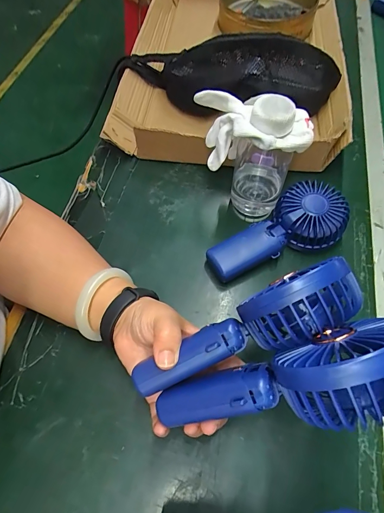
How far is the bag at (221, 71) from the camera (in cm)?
49.9
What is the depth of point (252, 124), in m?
0.321
